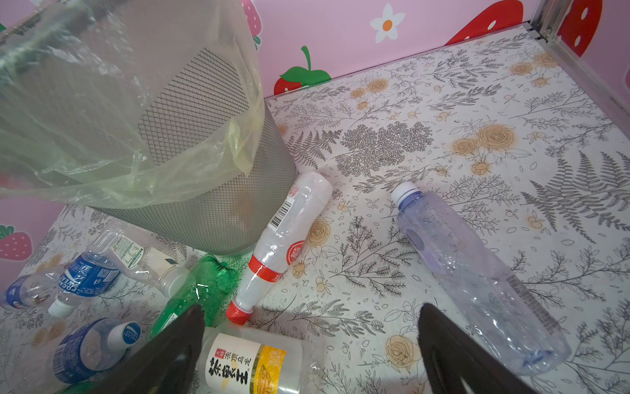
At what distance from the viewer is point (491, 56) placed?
0.39m

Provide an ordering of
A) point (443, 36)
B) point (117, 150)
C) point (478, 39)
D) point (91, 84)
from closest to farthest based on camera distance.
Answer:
point (91, 84), point (117, 150), point (478, 39), point (443, 36)

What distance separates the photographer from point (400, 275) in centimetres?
26.3

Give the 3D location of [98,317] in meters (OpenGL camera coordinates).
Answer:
(-0.365, -0.201, -0.378)

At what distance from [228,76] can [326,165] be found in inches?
8.87

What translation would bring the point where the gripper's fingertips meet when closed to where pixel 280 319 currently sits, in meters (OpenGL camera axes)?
(-0.038, -0.101, -0.187)

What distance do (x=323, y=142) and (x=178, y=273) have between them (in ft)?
1.00

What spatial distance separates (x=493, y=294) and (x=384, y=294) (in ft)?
0.34

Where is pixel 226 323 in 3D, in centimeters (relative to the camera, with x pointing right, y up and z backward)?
(-10.1, -14.8, -26.4)

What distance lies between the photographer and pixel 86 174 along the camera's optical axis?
145mm

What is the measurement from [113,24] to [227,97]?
0.08 metres

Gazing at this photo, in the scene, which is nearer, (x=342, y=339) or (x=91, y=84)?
(x=91, y=84)

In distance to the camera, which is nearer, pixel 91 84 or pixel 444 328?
pixel 444 328

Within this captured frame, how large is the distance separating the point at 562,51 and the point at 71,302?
90.3 cm

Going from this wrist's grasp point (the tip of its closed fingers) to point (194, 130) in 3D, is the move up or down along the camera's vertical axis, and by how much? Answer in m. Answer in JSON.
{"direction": "up", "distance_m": 0.096}

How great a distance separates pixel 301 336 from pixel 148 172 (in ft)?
0.75

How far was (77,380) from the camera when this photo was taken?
282 mm

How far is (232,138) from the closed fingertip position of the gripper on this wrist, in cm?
15.5

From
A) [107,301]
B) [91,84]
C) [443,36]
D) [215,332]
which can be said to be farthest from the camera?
[443,36]

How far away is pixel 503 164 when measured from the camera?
0.29 metres

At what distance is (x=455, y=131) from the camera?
0.34 m

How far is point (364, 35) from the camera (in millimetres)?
459

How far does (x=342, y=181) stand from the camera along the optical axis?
13.99 inches

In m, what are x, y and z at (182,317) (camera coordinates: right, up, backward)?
(-0.048, -0.044, -0.082)

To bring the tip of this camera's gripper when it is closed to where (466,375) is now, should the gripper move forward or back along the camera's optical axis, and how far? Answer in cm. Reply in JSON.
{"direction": "back", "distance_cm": 2.6}

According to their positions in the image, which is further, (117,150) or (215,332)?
(215,332)

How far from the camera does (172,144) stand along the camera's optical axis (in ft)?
0.54
